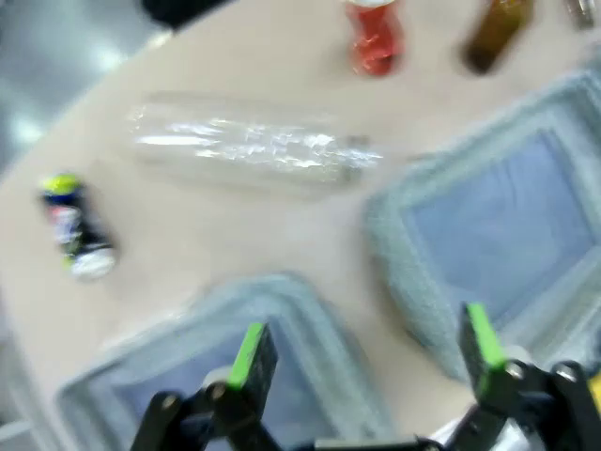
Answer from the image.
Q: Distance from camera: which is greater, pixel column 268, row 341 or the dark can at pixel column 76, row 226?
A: dark can at pixel column 76, row 226
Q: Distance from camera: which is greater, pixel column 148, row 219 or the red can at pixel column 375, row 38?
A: pixel column 148, row 219
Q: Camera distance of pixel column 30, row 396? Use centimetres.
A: 33.1
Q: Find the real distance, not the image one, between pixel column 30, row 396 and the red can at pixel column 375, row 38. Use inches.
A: 24.6
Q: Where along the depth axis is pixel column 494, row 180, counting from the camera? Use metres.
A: 0.321
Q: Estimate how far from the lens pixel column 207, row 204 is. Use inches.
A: 13.9
